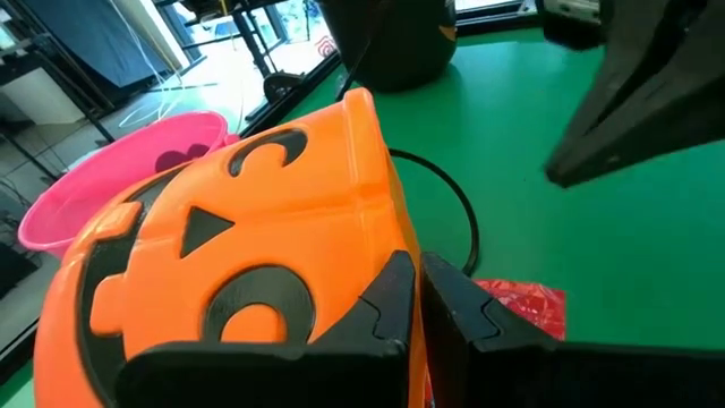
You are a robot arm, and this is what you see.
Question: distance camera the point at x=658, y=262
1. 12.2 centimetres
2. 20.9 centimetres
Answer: 2

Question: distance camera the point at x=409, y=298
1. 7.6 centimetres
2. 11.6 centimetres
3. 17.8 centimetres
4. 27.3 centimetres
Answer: 1

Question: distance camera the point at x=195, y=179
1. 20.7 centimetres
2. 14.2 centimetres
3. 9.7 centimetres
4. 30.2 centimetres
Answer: 2

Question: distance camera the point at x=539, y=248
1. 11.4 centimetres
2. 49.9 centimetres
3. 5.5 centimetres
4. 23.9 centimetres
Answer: 4

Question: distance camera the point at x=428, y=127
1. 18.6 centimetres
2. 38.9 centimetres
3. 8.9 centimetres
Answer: 2

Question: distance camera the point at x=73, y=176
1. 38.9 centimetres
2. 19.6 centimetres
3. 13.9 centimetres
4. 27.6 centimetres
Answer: 4

